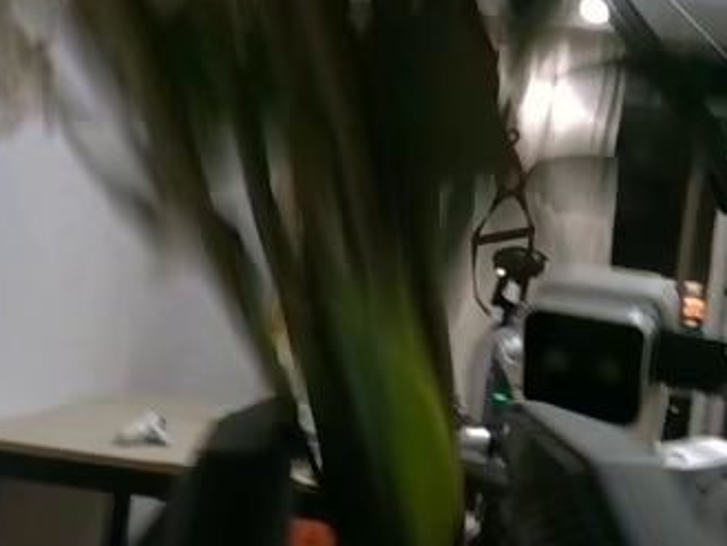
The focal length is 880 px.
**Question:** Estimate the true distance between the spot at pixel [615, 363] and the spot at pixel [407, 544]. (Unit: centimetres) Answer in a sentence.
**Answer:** The distance is about 21.6 cm.

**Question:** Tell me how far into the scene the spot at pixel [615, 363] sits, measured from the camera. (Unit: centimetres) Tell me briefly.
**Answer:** 29.4 cm from the camera.

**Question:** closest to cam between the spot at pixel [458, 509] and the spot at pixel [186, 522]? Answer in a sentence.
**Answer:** That's the spot at pixel [186, 522].

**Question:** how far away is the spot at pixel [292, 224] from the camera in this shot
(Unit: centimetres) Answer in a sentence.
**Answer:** The spot at pixel [292, 224] sits about 8.8 cm away.

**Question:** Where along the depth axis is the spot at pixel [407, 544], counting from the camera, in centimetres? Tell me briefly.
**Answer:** Somewhere near 9.4 cm.

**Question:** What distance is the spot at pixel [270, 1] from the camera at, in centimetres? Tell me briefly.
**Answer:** Looks like 8.7 cm.

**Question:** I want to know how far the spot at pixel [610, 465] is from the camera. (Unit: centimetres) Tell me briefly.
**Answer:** Estimated at 7.6 cm.

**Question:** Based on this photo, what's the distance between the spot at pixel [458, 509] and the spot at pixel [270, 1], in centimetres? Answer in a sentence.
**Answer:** It comes to 5.7 cm.

